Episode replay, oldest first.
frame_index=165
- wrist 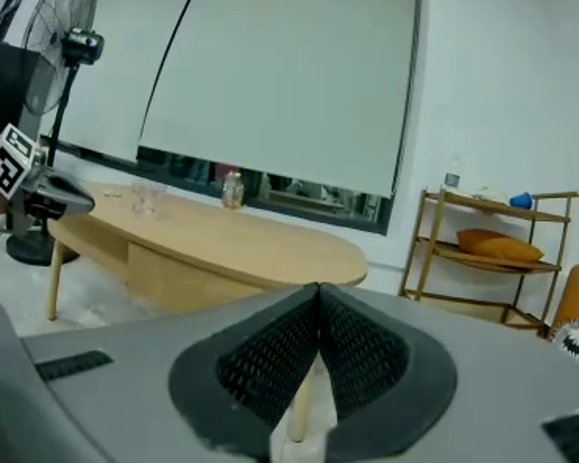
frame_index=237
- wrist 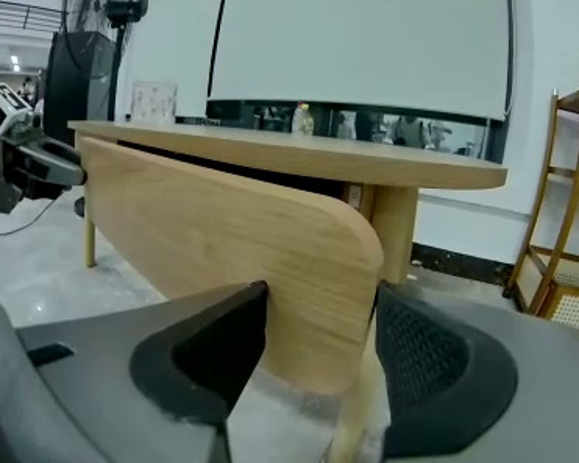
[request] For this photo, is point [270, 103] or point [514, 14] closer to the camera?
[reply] point [514, 14]
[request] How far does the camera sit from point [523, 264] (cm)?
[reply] 58.9cm
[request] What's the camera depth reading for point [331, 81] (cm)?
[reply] 97.2cm
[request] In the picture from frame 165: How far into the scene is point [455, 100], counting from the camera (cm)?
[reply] 89.0cm
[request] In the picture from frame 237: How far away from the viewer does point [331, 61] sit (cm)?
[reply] 93.4cm
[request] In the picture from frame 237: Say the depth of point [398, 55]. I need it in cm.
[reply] 76.4cm
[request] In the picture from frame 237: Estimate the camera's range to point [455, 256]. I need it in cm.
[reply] 77.1cm
